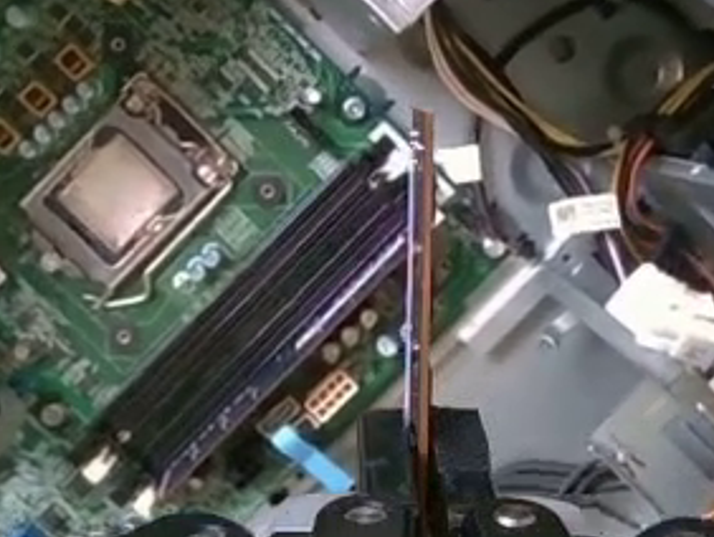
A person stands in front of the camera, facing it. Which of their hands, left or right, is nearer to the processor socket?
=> Right
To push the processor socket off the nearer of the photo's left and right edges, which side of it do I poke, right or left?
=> Right
